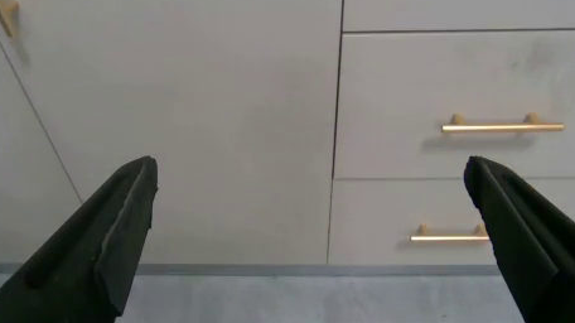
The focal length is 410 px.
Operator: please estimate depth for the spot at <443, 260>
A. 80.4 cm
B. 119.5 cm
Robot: A.
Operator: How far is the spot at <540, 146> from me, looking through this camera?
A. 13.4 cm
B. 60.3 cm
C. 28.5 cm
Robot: B.
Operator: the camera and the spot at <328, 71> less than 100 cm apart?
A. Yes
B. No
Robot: A.
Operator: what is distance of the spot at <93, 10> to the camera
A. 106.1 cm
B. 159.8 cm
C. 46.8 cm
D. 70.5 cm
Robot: C.
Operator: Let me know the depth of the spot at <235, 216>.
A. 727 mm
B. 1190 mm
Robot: A.
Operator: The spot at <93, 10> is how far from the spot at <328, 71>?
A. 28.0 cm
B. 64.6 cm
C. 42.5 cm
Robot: A.
